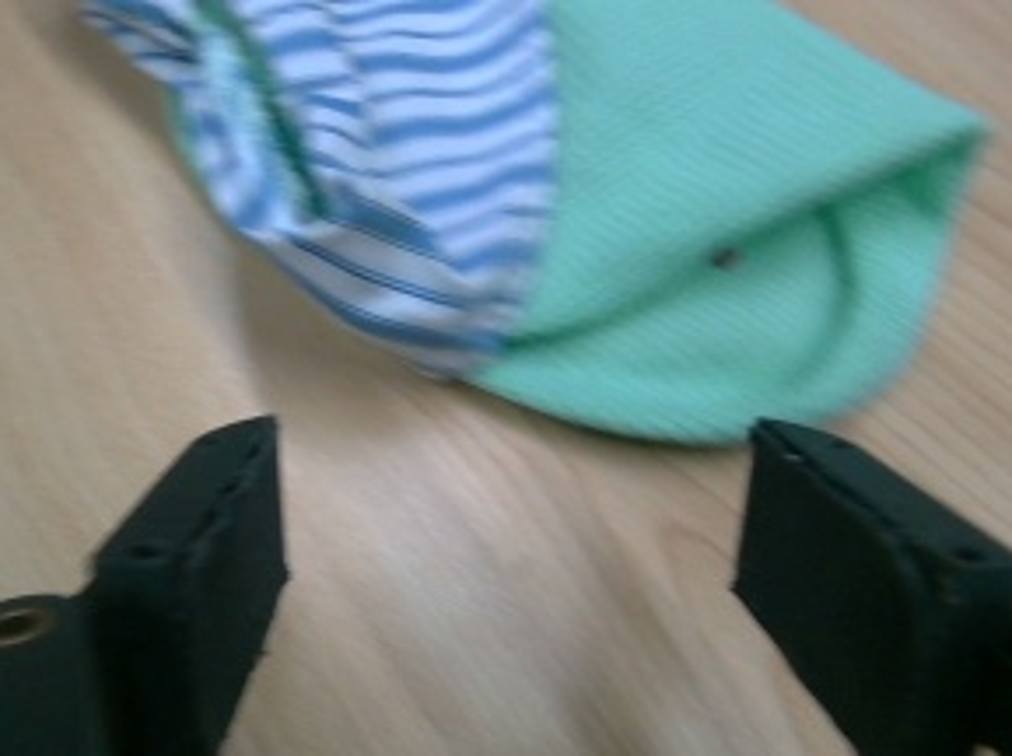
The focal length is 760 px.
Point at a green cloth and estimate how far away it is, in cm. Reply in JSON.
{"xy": [765, 166], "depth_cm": 15.2}
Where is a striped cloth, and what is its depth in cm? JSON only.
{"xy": [362, 106], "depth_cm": 13.7}
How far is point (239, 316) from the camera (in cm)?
14.6
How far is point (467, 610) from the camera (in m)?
0.126
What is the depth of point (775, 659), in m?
0.126
